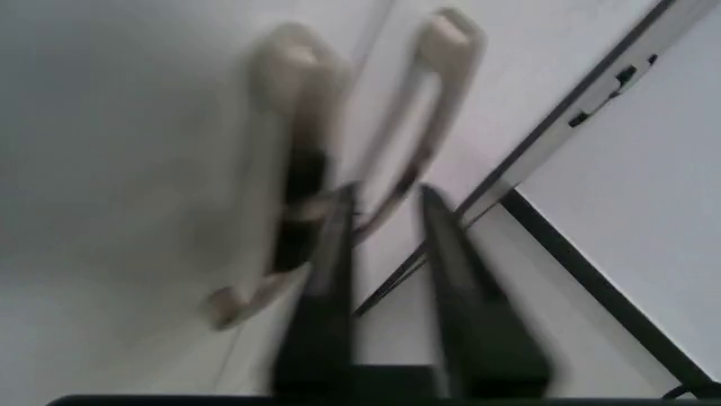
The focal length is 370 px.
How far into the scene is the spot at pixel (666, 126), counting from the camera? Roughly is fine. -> about 80 cm
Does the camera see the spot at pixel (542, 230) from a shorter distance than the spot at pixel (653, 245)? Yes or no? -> no
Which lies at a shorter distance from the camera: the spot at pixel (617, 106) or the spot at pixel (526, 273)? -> the spot at pixel (617, 106)
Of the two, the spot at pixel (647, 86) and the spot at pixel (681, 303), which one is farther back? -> the spot at pixel (681, 303)
